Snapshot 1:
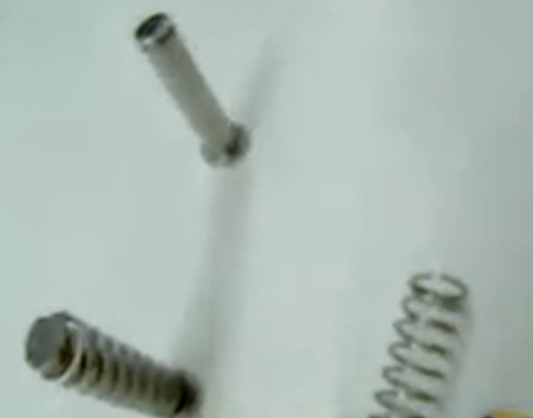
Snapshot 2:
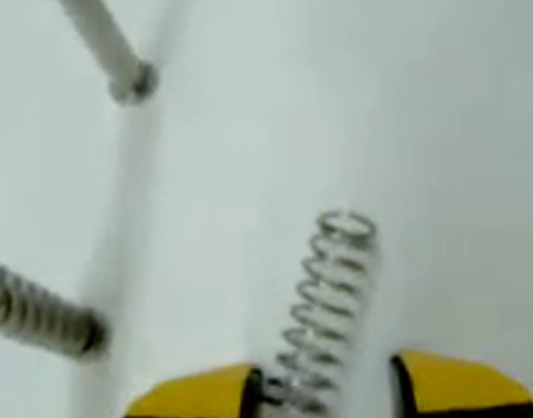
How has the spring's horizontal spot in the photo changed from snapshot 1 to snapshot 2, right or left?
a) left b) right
a

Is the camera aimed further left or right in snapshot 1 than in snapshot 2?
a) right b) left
b

